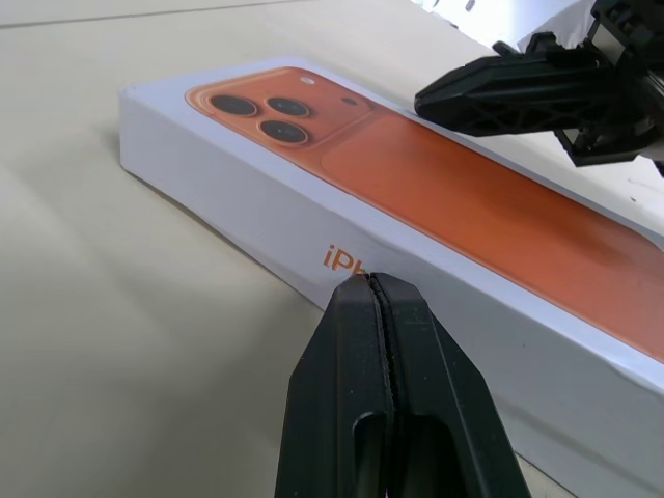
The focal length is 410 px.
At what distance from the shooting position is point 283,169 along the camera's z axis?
10.4 centimetres

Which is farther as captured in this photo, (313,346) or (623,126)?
(623,126)

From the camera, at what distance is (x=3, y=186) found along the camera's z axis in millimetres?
108

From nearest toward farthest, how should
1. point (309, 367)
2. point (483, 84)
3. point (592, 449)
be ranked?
point (309, 367)
point (592, 449)
point (483, 84)

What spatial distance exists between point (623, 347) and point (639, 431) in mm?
18

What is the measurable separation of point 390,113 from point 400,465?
0.14 m

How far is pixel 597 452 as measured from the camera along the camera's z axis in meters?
0.09

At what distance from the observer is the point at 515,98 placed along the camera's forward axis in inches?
5.84

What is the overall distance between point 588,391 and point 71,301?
11.7cm

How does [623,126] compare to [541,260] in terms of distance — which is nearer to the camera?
[541,260]

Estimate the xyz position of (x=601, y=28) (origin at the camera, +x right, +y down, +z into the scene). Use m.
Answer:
(0.098, -0.081, 0.147)

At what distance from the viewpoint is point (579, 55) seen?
149mm

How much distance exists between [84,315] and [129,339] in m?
0.01

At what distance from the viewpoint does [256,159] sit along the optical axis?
0.10m

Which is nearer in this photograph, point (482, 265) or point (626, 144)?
point (482, 265)

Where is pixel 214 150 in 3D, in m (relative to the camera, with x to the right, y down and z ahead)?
(-0.031, -0.026, 0.106)

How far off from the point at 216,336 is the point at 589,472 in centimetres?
9.6

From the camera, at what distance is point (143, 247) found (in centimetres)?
11.1

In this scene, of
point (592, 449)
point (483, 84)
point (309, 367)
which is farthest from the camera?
point (483, 84)

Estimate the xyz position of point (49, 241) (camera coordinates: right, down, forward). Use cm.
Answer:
(-7.1, -0.2, 10.2)

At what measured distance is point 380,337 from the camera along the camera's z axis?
0.07 meters

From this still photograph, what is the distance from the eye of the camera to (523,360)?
9.1 cm

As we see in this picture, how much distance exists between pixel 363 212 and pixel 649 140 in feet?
0.45
